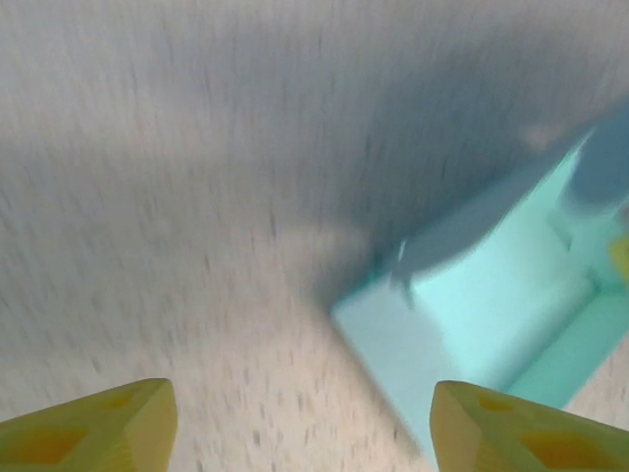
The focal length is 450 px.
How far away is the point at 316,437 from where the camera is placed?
216 mm

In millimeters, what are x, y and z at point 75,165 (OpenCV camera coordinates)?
(-119, -35, 216)

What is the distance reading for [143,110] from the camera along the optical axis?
9.34 inches

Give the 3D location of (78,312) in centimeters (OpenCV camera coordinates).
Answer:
(-10.7, 3.5, 19.7)

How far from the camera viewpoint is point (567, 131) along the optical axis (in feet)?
1.148

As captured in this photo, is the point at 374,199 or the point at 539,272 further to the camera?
the point at 539,272

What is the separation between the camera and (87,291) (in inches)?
7.91

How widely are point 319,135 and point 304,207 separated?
49 mm

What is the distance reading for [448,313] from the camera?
0.857 ft

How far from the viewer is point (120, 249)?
212 mm

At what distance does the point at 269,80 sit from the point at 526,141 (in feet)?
0.634

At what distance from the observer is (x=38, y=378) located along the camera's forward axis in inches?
7.25

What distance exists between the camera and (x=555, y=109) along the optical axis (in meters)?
0.353

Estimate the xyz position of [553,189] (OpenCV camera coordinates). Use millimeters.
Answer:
(168, -33, 319)

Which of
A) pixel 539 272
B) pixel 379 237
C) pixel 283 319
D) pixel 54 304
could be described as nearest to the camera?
pixel 54 304

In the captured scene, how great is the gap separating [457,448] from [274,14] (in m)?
0.281

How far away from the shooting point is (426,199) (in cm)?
28.3

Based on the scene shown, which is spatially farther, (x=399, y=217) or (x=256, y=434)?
(x=399, y=217)

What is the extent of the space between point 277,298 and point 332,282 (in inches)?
1.29

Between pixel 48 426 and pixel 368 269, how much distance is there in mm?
200

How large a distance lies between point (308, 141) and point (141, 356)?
15.0 centimetres

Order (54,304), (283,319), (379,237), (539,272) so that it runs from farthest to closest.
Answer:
(539,272) → (379,237) → (283,319) → (54,304)
